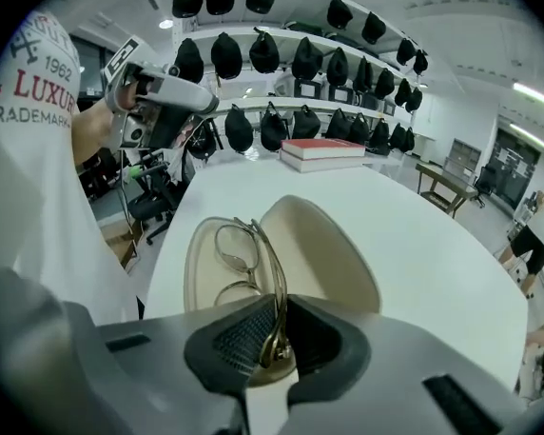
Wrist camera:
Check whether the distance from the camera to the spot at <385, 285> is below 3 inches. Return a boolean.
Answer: False
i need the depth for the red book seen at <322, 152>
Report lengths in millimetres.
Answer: About 369 millimetres.
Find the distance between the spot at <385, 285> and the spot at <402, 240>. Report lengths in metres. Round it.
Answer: About 0.10 metres.
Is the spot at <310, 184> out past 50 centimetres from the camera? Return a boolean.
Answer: False
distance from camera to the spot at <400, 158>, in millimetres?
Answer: About 1157 millimetres.
